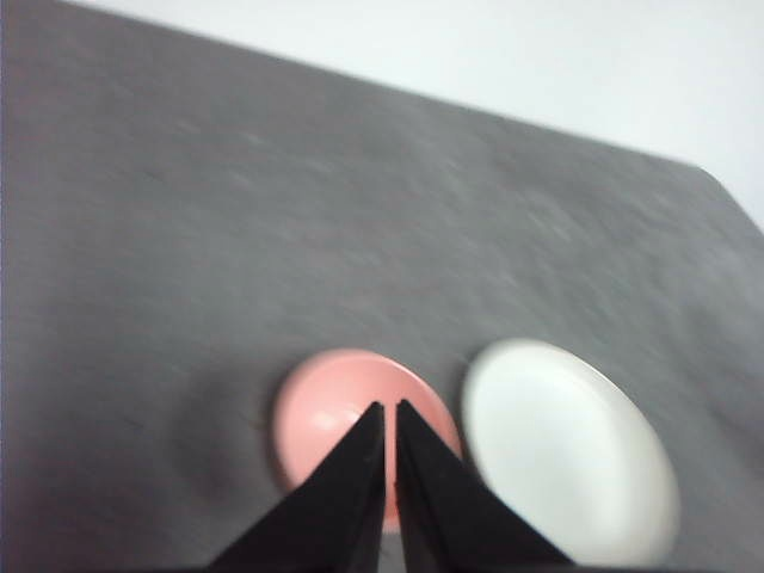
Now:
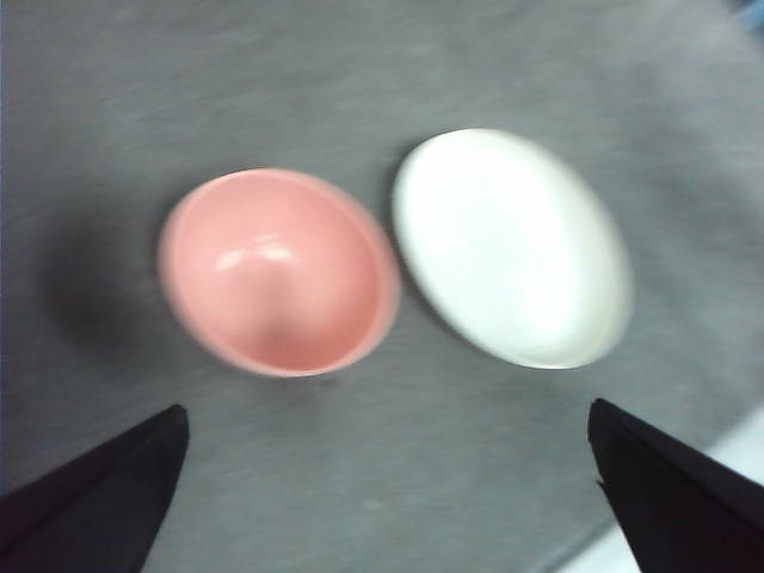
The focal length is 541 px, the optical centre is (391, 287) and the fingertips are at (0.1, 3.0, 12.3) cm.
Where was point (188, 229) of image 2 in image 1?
[303, 396]
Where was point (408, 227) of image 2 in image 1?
[474, 421]
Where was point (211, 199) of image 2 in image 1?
[326, 373]
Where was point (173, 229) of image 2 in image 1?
[292, 395]
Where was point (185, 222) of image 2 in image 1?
[302, 391]
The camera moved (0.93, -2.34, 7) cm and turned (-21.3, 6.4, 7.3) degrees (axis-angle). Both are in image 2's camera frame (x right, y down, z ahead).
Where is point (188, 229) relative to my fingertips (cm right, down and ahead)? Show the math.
Same point in image 1: (303, 396)
Lens distortion: small
With the camera's turn undone = (303, 396) rotated by (21.3, -6.4, -7.3) degrees = (242, 208)
Disparity in x = 242 - 188 = 54 px
Pixels from centre = 242 - 391 = -149 px
Depth = (focal length * move right - pixels from centre * move ahead) / disparity = (541 * 0.93 - (-149) * 7) / 54 = (503.13 - (-1043)) / 54 = 1546.13 / 54 = 28.6 cm
Right of the camera = (x - centre x) * depth / focal length = (188 - 391) * 28.6 / 541 = -10.7 cm
Down from the camera = (y - centre y) * depth / focal length = (229 - 287) * 28.6 / 541 = -3.1 cm
From the fingertips = (right, down, depth) - fingertips = (-10.7, -3.1, 28.6) - (0.1, 3.0, 12.3) = (-10.8, -6.1, 16.3) cm
Is that point where the fingertips would close? no
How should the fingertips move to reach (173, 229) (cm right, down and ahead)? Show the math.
Same point in image 1: (292, 395)
Lens distortion: small
With the camera's turn undone = (292, 395) rotated by (21.3, -6.4, -7.3) degrees = (231, 208)
Disparity in x = 231 - 173 = 58 px
Pixels from centre = 231 - 391 = -160 px
Depth = (focal length * move right - pixels from centre * move ahead) / disparity = (541 * 0.93 - (-160) * 7) / 58 = (503.13 - (-1120)) / 58 = 1623.13 / 58 = 28.0 cm
Right of the camera: about -11.1 cm
Down from the camera: about -2.9 cm
From the fingertips = (right, down, depth) - fingertips = (-11.1, -2.9, 28.0) - (0.1, 3.0, 12.3) = (-11.2, -5.9, 15.7) cm
Is that point where the fingertips would close? no
